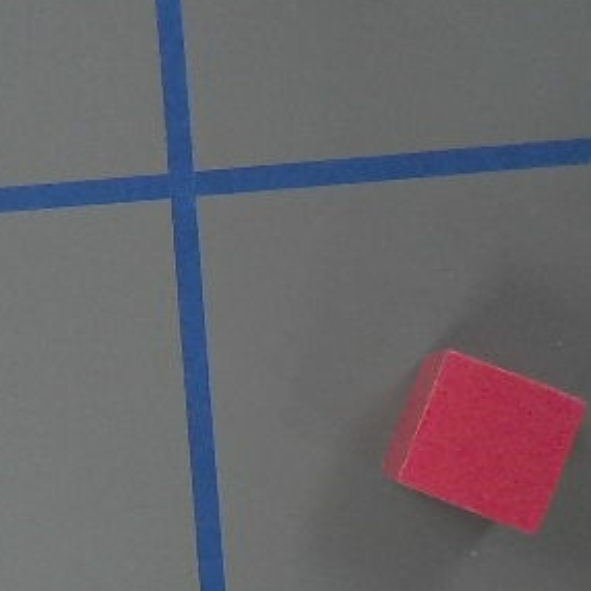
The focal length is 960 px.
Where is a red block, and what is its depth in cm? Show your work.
Location: (486, 434)
Opposite edges: (458, 504), (508, 373)
Apparent size = √((508 - 458)² + (504 - 373)²) = 140 px
Physical size ≈ 4.7 cm
Distance = focal length × physical size / apparent size = 960 × 4.7 / 140 = 32.2 cm
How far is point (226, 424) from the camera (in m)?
0.378
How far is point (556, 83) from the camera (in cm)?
36.9
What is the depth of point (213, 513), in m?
0.380
